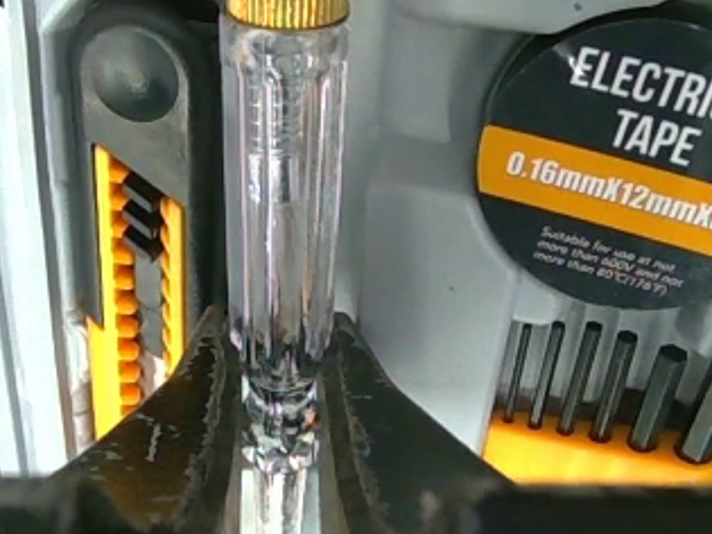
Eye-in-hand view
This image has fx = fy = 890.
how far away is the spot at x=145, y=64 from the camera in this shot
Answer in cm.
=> 12.6 cm
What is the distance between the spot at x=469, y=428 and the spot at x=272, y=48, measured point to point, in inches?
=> 3.2 in
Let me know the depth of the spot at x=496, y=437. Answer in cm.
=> 15.1 cm
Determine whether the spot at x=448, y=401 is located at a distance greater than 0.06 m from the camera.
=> Yes
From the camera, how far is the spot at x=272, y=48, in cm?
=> 9.3 cm
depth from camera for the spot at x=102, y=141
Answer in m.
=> 0.134 m
